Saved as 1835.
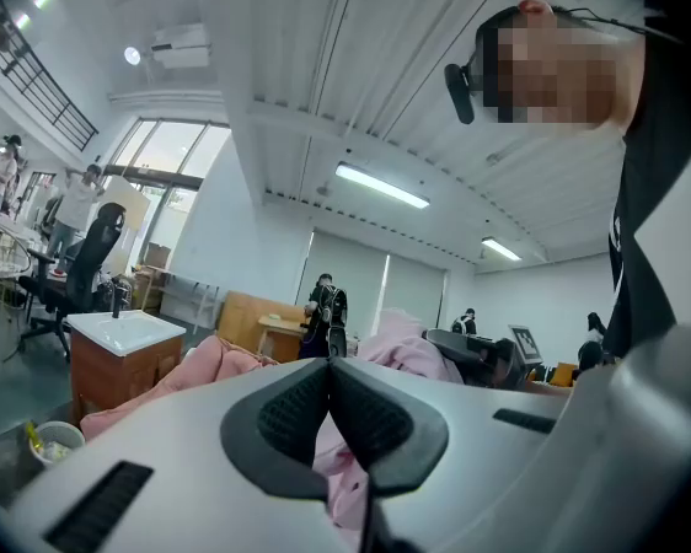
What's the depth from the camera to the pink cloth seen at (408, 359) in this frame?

0.25 metres

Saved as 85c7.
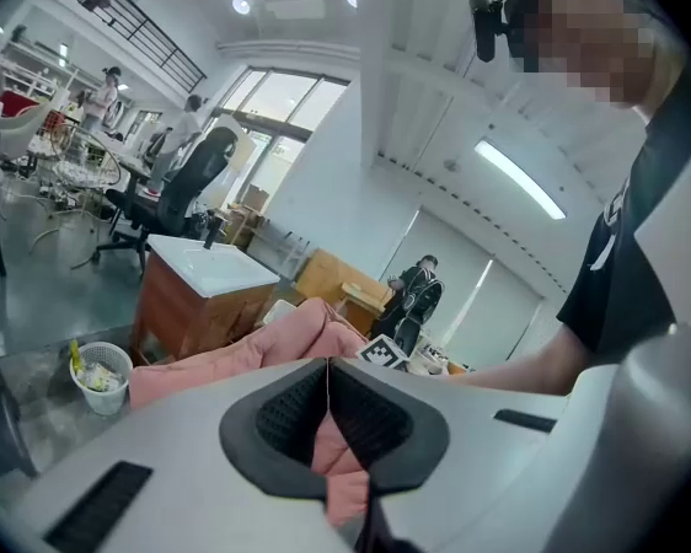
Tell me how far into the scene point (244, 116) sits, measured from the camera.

3.46 metres

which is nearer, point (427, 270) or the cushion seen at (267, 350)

the cushion seen at (267, 350)

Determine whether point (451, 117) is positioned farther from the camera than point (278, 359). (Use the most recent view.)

yes

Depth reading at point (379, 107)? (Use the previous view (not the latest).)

1.43 metres

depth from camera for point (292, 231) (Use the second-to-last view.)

3.56 metres

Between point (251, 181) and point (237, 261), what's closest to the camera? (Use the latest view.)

point (237, 261)

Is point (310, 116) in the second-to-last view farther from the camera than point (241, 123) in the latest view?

no

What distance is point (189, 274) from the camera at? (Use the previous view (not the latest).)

2.78 metres

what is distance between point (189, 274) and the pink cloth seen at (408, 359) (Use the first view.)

3.89 metres

